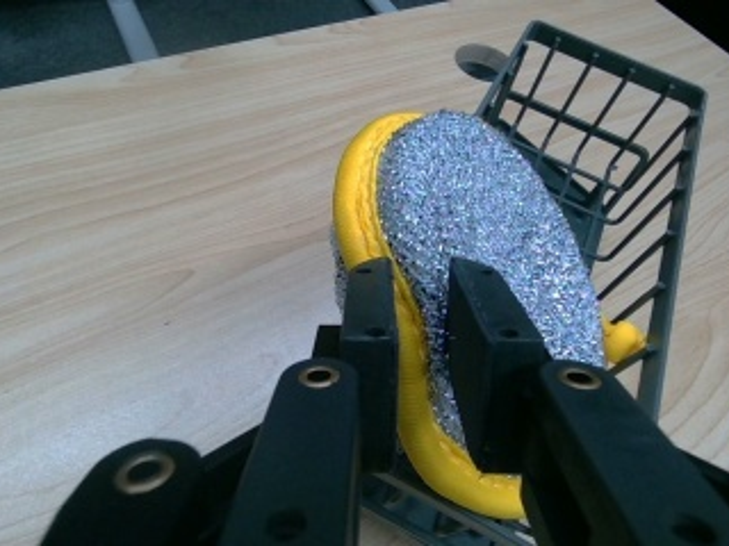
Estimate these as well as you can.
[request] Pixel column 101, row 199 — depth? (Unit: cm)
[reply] 27.5
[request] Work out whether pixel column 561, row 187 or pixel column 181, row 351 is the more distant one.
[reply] pixel column 561, row 187
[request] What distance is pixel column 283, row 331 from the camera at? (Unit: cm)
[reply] 24.8
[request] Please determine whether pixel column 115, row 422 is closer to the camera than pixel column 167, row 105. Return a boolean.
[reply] True
